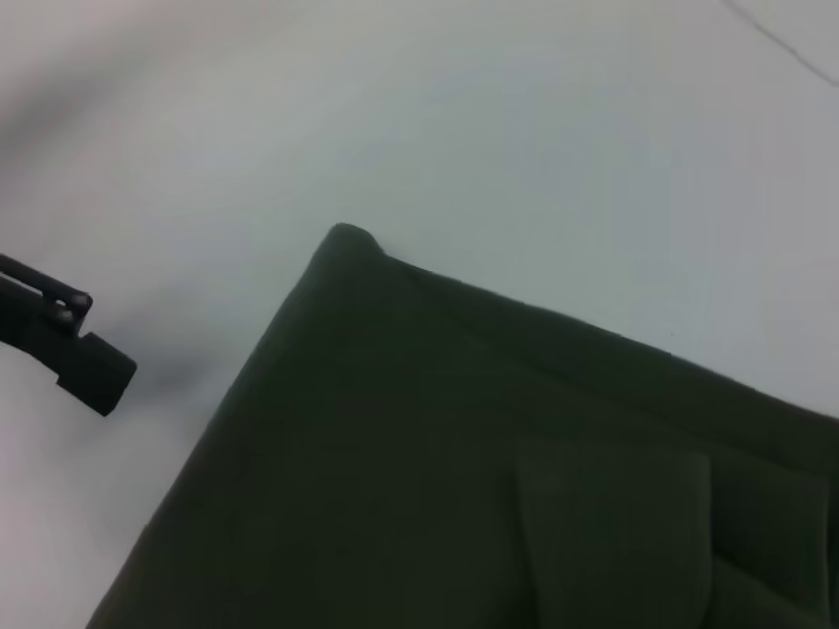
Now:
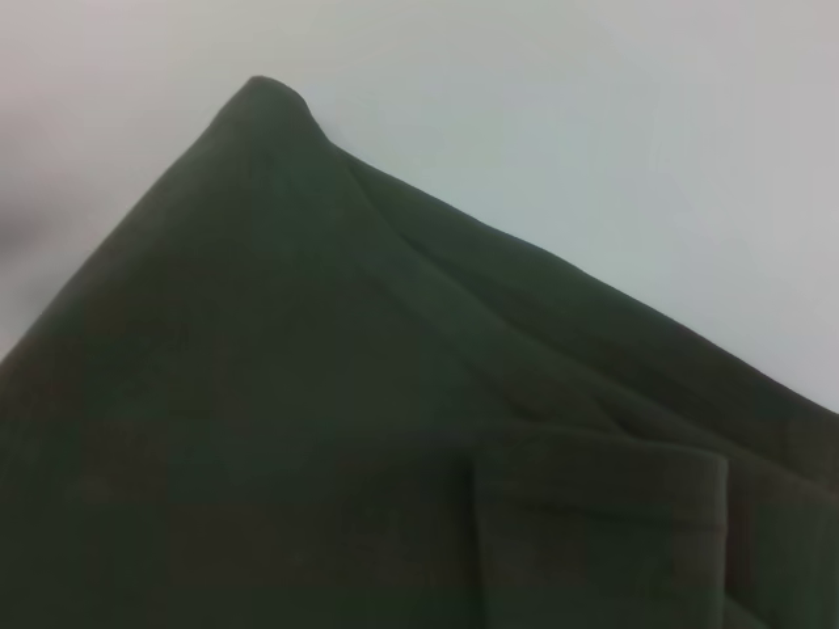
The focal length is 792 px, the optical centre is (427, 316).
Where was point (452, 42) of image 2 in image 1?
[476, 155]
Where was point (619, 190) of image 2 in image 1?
[620, 245]
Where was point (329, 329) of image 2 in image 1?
[409, 384]
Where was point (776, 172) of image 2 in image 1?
[749, 210]
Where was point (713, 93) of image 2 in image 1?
[689, 156]
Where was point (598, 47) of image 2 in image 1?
[590, 137]
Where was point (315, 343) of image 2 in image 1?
[400, 395]
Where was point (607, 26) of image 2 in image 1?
[596, 119]
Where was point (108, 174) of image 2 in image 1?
[242, 296]
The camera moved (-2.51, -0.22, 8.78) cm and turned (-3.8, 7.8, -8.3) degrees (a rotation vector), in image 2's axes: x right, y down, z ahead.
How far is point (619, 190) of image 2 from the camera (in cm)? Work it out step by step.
Same point in image 1: (620, 245)
Lens distortion: small
Without the rotation = (620, 245) rotated by (3.8, -7.8, 8.3) degrees = (522, 215)
Shift in x = 522 − 619 = -97 px
Pixels from centre = 522 − 427 = 95 px
Depth = (focal length × move right − pixels from centre × move ahead) / shift = (792 × (-2.51) − 95 × 8.78) / (-97) = (-1987.92 − 834.1) / (-97) = -2822.02 / (-97) = 29.1 cm
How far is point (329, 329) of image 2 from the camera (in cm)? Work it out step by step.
Same point in image 1: (409, 384)
Lens distortion: small
Without the rotation = (409, 384) rotated by (3.8, -7.8, 8.3) degrees = (295, 321)
Shift in x = 295 − 329 = -34 px
Pixels from centre = 295 − 427 = -132 px
Depth = (focal length × move right − pixels from centre × move ahead) / shift = (792 × (-2.51) − (-132) × 8.78) / (-34) = (-1987.92 − (-1158.96)) / (-34) = -828.96 / (-34) = 24.4 cm
